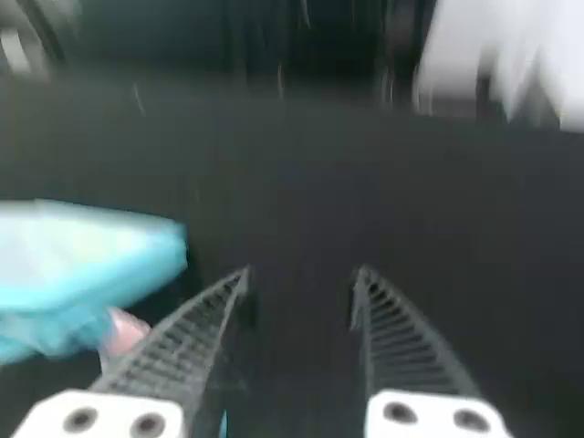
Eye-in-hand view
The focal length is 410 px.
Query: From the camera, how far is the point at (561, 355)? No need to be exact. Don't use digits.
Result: ten inches
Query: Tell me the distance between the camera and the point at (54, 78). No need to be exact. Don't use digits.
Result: nineteen inches
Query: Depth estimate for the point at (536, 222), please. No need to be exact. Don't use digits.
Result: twelve inches
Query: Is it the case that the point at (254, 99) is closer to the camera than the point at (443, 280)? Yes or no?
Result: no
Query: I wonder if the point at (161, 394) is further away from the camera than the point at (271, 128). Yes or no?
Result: no
